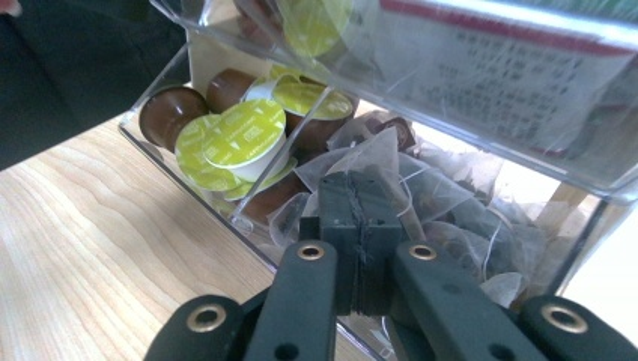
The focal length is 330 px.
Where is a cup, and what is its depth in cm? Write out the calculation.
Location: (176, 104)
Edges: (148, 139), (192, 89)
Size in the image = √((192 − 148)² + (139 − 89)²) = 67 px
True size ≈ 4.8 cm
Depth = focal length × true size / size in the image = 330 × 4.8 / 67 = 23.6 cm
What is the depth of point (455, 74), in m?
0.098
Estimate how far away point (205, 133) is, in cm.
20.4
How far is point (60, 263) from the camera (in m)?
0.242
